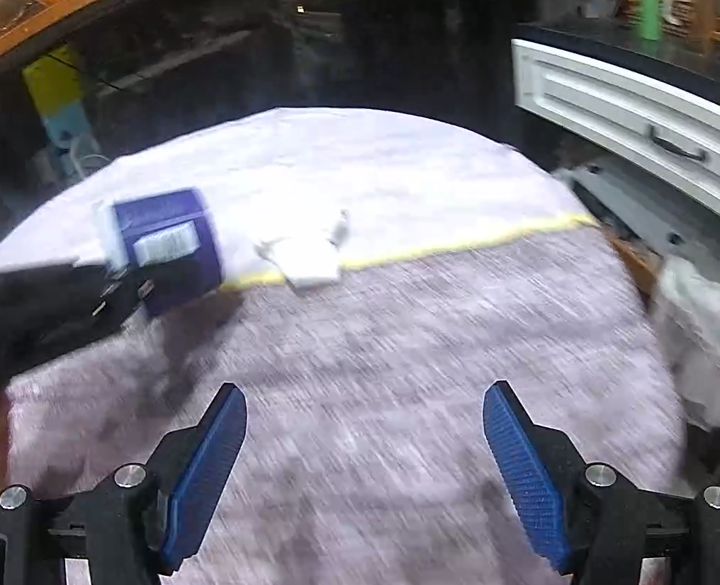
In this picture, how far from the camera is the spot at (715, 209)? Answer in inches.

17.8 in

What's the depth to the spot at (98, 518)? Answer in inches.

2.4 in

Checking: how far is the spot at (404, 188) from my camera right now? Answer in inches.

13.6 in

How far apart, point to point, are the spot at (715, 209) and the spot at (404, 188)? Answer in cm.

47.4 cm

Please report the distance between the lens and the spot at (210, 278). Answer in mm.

233 mm

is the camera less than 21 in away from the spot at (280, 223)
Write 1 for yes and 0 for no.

1

